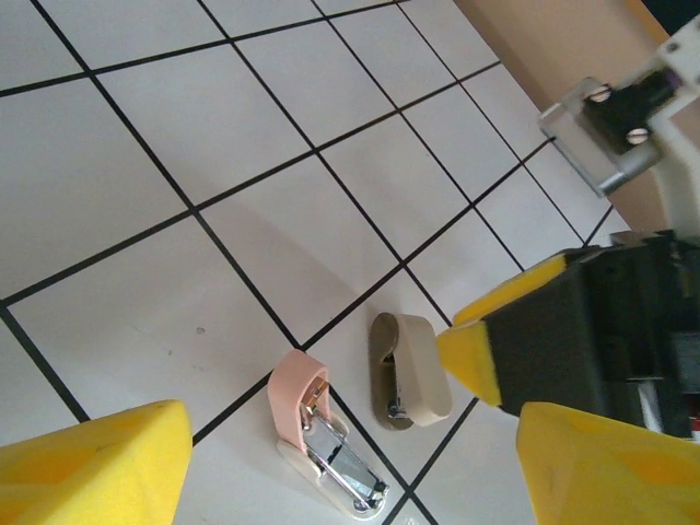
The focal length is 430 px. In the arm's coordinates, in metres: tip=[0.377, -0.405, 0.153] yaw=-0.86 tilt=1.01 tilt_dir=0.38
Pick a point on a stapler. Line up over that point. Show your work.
Stapler: pixel (325, 430)
Where the gripper would land: (214, 454)
Gap right in the image ≈ 0.047 m
Gap up in the image ≈ 0.012 m
Image right, in the arm's axes = (cos(yaw), sin(yaw)) = (cos(-0.86), sin(-0.86)) = (0.652, -0.758)
Image up, in the arm's axes = (-sin(yaw), cos(yaw)) = (0.758, 0.652)
Move = gap right × image right + gap up × image up = 0.047 × (0.652, -0.758) + 0.012 × (0.758, 0.652) = (0.040, -0.028) m
Target = tip + move = (0.377, -0.405) + (0.040, -0.028) = (0.417, -0.433) m
Distance to move = √(0.040² + (-0.028)²) = 0.049 m
Lined up before moving (within 0.02 m)? 0.049 ≥ 0.02, so no
